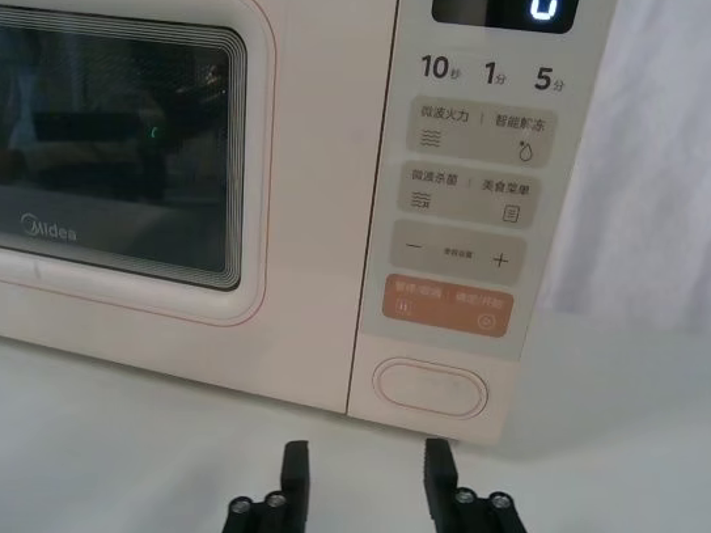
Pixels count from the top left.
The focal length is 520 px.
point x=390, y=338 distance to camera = 25.5 cm.
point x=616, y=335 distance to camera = 46.2 cm.
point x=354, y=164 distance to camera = 23.1 cm.
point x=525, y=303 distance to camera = 23.6 cm.
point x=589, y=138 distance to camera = 49.5 cm.
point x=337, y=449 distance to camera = 27.0 cm.
